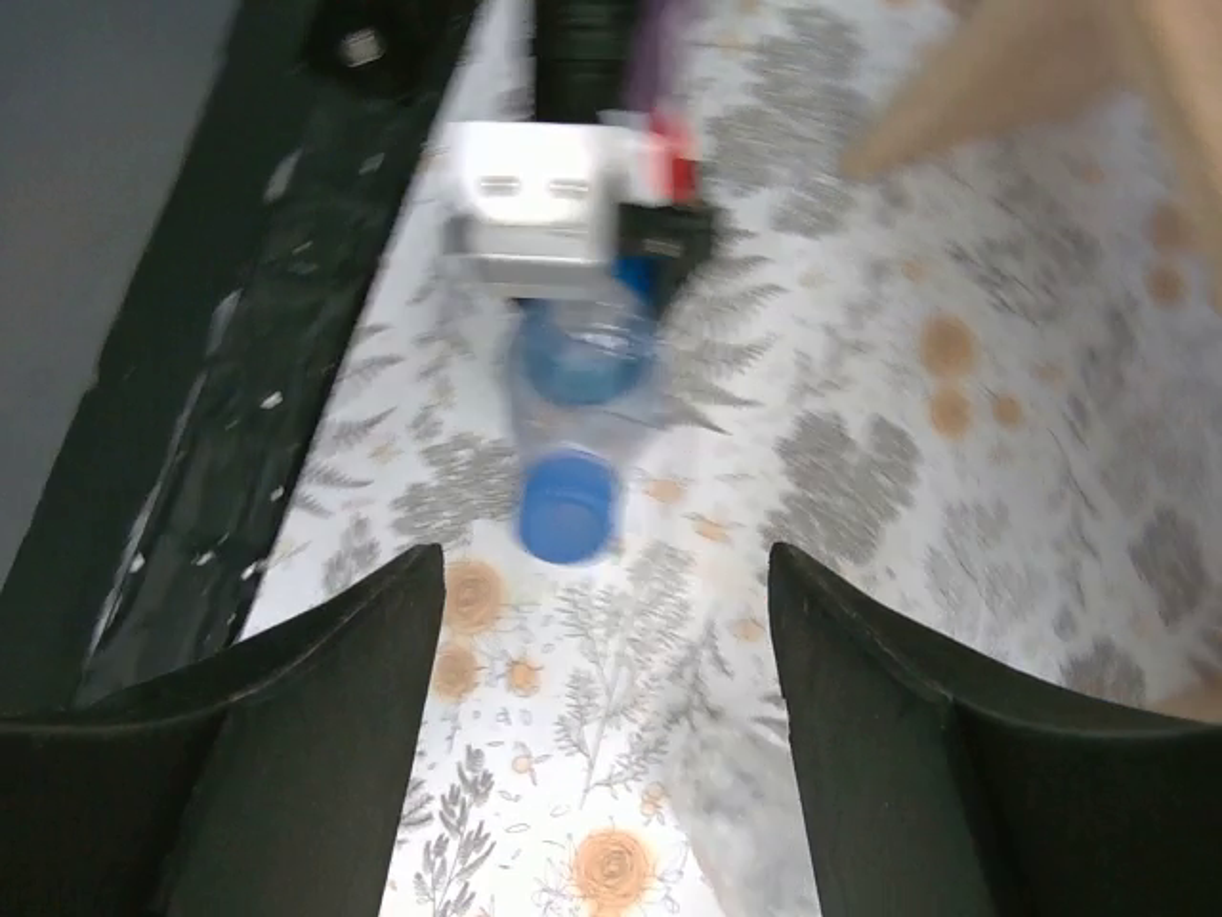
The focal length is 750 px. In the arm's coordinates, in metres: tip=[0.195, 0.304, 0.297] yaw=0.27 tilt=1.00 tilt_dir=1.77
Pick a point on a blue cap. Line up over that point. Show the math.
Blue cap: pixel (569, 491)
Where the gripper would land: (579, 562)
Error right in the image ~ -0.003 m
Error up in the image ~ 0.022 m
Image right, in the arm's axes = (cos(yaw), sin(yaw)) = (cos(0.27), sin(0.27)) = (0.964, 0.267)
Image up, in the arm's axes = (-sin(yaw), cos(yaw)) = (-0.267, 0.964)
Move = error right * image right + error up * image up = -0.003 * (0.964, 0.267) + 0.022 * (-0.267, 0.964) = (-0.009, 0.020) m
New position = tip + move = (0.195, 0.304) + (-0.009, 0.020) = (0.186, 0.324) m
Length of the move = sqrt((-0.009)**2 + 0.020**2) = 0.022 m
Lined up before the move (within 0.02 m)? 0.022 >= 0.02, so no
